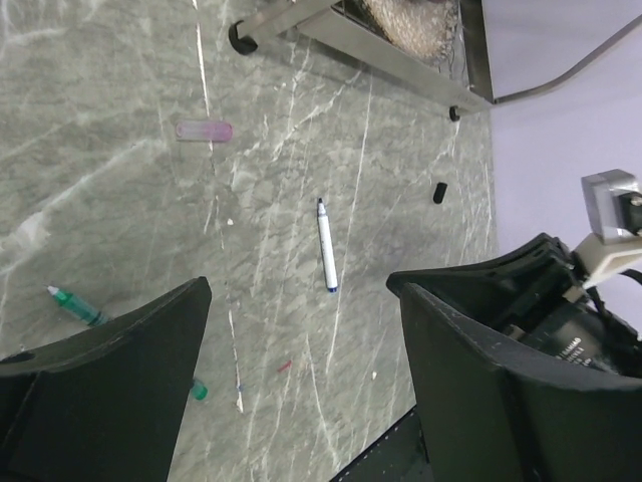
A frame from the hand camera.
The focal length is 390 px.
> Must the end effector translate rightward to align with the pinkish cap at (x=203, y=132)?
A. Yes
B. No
B
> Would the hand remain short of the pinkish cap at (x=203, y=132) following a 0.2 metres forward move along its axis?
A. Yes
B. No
B
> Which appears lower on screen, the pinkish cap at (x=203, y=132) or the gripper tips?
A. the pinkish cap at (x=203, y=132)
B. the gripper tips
B
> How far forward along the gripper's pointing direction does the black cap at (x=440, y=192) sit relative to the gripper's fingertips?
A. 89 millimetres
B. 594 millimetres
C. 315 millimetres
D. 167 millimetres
C
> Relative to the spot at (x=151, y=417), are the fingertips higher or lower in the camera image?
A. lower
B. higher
B
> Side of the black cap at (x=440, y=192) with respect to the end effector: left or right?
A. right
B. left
A
